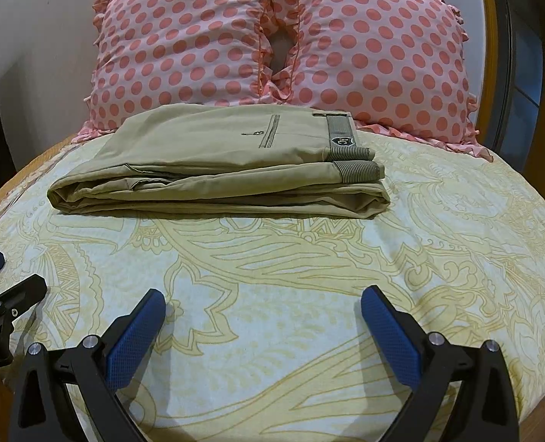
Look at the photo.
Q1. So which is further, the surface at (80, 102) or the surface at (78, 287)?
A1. The surface at (80, 102)

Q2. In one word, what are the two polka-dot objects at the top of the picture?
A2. Pillows

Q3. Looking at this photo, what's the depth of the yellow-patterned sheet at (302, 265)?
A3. ~5.3 inches

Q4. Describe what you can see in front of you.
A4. A bed is covered with a pale sheet that has a yellow paisley-like pattern. A folded khaki garment with a zipper and ribbed trim lies on it, and two pink polka-dot pillows with ruffled edges are behind it. Black gripper fingers with blue pads are visible at the bottom of the view.

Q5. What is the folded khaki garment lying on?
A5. A patterned bedsheet

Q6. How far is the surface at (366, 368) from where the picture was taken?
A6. ~3.4 inches

